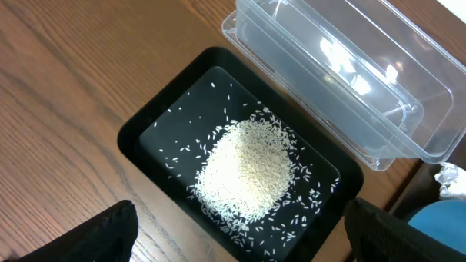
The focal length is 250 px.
Q: So is the black tray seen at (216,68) left of the fingers, or right of them?
A: left
